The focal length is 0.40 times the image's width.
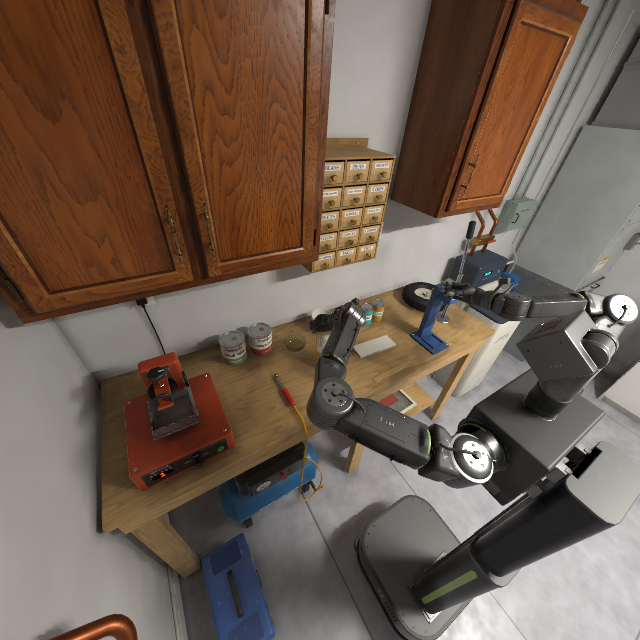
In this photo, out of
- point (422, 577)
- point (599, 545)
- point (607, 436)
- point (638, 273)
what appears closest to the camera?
point (422, 577)

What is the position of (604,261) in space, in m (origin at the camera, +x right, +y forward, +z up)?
(2.180, 2.144, 0.448)

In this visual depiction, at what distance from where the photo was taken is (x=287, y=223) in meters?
0.862

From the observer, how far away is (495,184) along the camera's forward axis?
129.5cm

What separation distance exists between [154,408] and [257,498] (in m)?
0.816

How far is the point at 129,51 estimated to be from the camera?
0.500 m

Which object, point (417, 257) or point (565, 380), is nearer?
point (565, 380)

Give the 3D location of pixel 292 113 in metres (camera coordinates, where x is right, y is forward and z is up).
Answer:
(-0.069, 0.698, 0.515)

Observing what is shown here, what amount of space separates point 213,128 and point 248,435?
0.945 metres

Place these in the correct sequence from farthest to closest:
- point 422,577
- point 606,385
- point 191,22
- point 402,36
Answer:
point 606,385, point 422,577, point 402,36, point 191,22

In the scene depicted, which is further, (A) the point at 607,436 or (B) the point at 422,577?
(A) the point at 607,436

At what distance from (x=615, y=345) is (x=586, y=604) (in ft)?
5.929

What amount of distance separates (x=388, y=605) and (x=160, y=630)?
0.892m

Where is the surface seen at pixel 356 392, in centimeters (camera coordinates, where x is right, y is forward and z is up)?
(15.8, 121.0, -31.4)

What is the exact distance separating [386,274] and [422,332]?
474mm

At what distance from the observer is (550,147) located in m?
1.905

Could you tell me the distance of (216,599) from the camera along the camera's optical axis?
119.9 cm

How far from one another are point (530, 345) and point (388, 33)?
3.841ft

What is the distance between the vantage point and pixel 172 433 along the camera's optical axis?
0.876 m

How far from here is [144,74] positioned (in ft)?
1.737

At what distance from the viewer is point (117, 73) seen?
0.511 meters

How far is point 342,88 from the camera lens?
1020 millimetres

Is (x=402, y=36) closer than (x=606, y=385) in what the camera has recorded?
Yes
